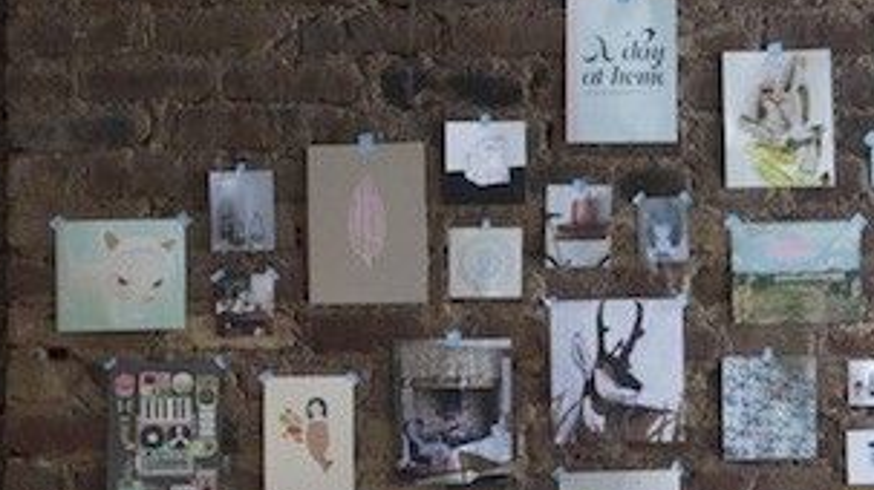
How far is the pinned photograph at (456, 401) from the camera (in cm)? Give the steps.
Opposite edges: (457, 337), (457, 484)
Actual span ≈ 21.7 cm
Span in the image = 484 − 337 = 147 px
Focal length ≈ 2020 px
Distance = focal length × actual span / span in the image = 2020 × 21.7 / 147 = 298.2 cm
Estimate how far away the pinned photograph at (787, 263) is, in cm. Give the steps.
Opposite edges: (728, 269), (861, 269)
Actual span ≈ 19.5 cm
Span in the image = 861 − 728 = 133 px
Distance = focal length × actual span / span in the image = 2020 × 19.5 / 133 = 296.2 cm
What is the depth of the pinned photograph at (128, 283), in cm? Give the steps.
Opposite edges: (54, 275), (187, 275)
Actual span ≈ 19.6 cm
Span in the image = 187 − 54 = 133 px
Distance = focal length × actual span / span in the image = 2020 × 19.6 / 133 = 297.7 cm
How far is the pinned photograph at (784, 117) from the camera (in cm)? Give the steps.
Opposite edges: (777, 44), (777, 190)
Actual span ≈ 21.4 cm
Span in the image = 190 − 44 = 146 px
Distance = focal length × actual span / span in the image = 2020 × 21.4 / 146 = 296.1 cm
